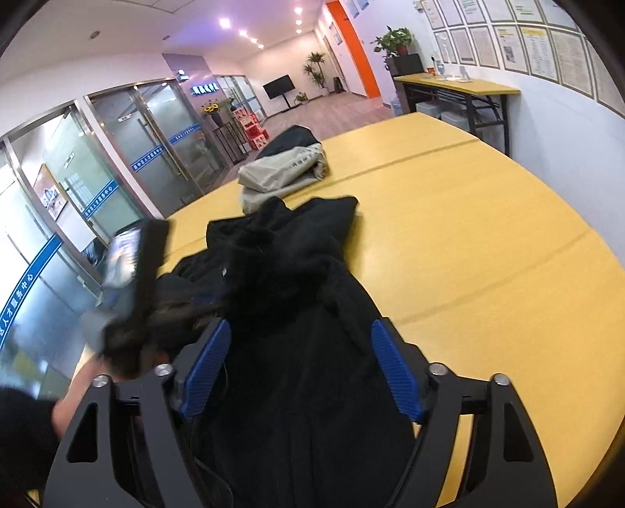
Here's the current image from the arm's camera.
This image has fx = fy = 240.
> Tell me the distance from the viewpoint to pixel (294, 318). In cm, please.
33 centimeters, roughly.
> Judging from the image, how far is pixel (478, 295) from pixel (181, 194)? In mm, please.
Approximately 3368 millimeters.
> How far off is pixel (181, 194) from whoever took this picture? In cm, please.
Looks like 290 centimeters.
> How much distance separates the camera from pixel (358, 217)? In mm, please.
Depth: 446 millimeters.
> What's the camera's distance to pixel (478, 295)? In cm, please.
The depth is 24 centimeters.
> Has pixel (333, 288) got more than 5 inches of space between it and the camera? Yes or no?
Yes.
